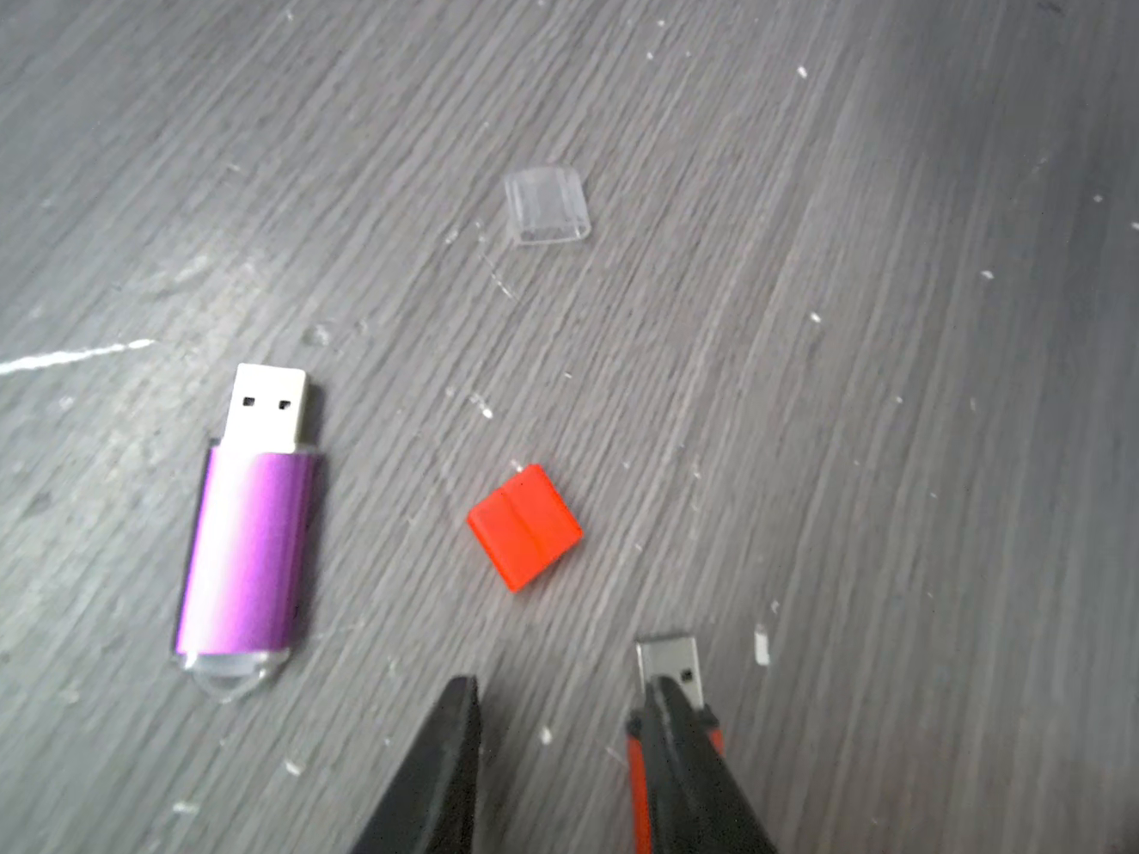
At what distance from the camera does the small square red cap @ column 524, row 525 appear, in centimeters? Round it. 11
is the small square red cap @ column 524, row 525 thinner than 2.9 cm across Yes
